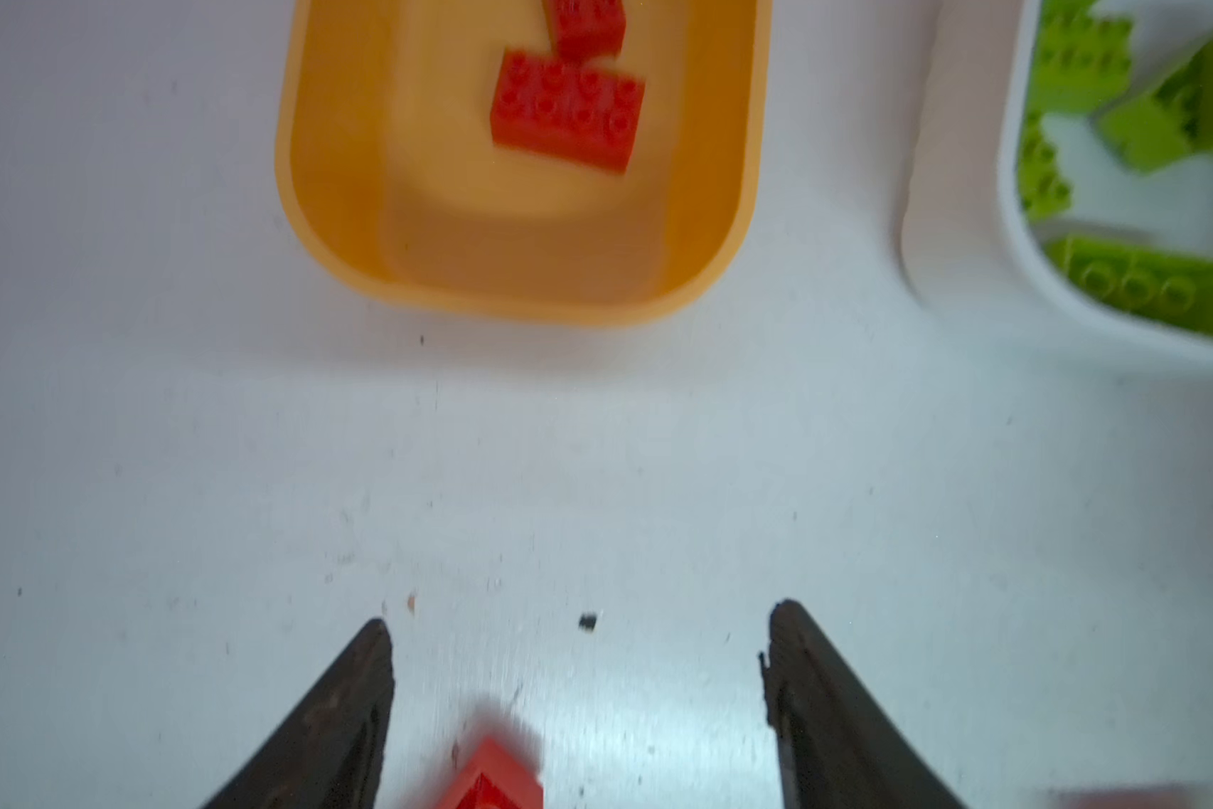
camera frame: the location of the shallow yellow-orange plastic tub at [442, 221] relative to the red lego at [494, 785], as left/right, up/down, forward/back distances? I need it in mm.
Answer: left by 28 millimetres, up by 215 millimetres, forward by 39 millimetres
To get to the red studded plastic brick at [565, 109], what vertical direction in the photo does the red lego at [494, 785] need to move in?
Answer: up
